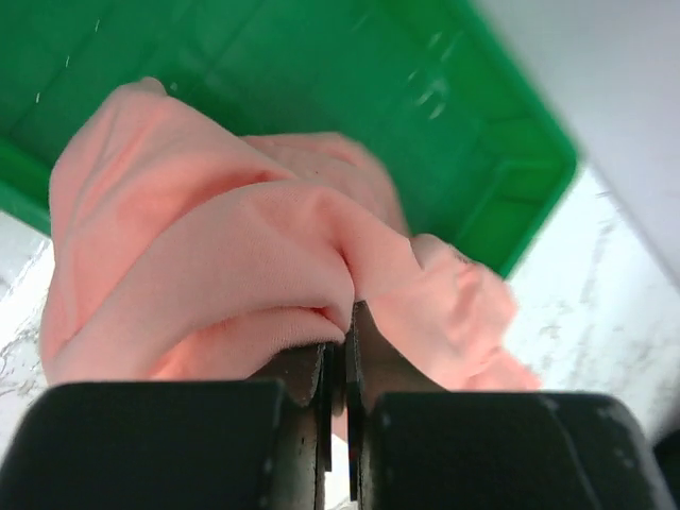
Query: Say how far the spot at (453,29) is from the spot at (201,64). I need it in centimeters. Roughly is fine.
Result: approximately 16 cm
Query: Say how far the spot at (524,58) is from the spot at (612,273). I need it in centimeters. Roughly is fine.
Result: approximately 25 cm
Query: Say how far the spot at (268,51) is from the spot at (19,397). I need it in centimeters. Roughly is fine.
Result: approximately 26 cm
